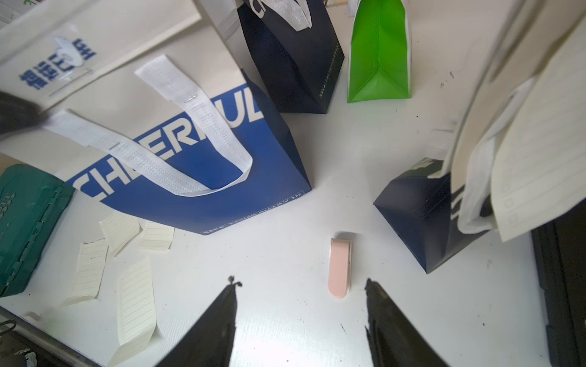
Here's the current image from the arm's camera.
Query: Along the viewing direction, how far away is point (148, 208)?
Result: 9 inches
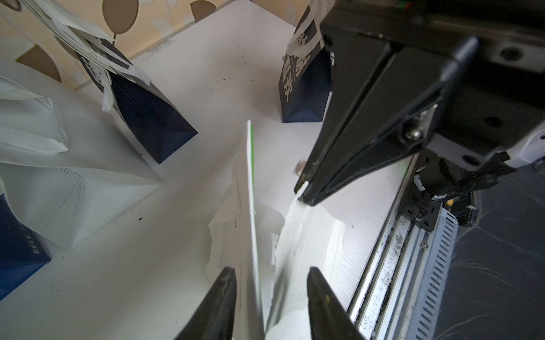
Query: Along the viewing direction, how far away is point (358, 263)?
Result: 13 inches
